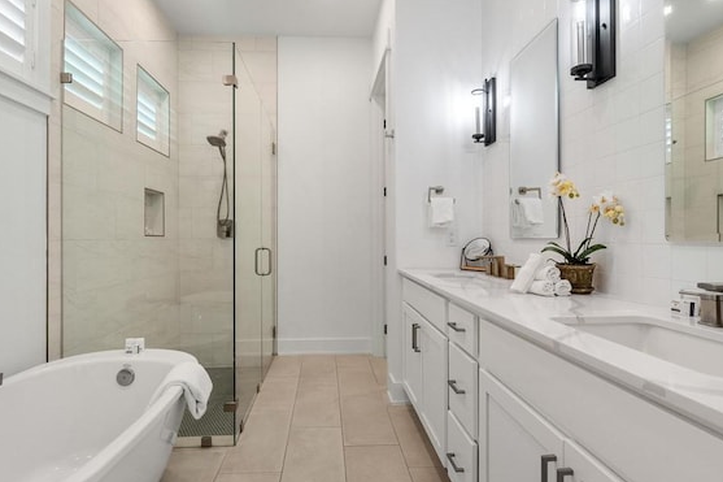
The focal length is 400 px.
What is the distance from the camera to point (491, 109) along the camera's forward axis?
2579 millimetres

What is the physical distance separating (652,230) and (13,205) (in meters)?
2.53

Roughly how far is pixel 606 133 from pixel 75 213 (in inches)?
100

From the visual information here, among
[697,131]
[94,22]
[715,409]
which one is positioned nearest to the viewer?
[715,409]

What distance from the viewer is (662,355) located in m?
1.08

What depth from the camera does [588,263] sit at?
1633 mm

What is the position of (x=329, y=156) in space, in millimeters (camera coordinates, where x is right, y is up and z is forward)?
(-314, 798, 3790)

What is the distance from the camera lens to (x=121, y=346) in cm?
218

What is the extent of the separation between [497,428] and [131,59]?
9.04ft

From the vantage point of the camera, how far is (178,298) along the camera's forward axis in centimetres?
236

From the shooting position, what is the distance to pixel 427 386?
6.52ft

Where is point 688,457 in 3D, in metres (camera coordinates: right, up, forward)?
(0.44, -0.29, 0.55)

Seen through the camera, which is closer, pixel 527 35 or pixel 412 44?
pixel 527 35

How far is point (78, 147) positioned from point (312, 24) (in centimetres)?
231

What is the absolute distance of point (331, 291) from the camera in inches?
149

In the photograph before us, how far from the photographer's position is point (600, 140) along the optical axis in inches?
64.4

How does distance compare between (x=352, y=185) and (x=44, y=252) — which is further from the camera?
(x=352, y=185)

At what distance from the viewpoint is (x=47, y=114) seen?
1.93m

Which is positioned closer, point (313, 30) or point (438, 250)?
point (438, 250)

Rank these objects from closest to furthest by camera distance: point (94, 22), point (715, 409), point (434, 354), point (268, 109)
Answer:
point (715, 409) → point (434, 354) → point (94, 22) → point (268, 109)

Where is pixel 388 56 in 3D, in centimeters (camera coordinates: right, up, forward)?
(19, 133, 291)

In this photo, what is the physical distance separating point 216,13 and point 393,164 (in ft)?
7.03

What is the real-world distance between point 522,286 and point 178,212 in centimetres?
192
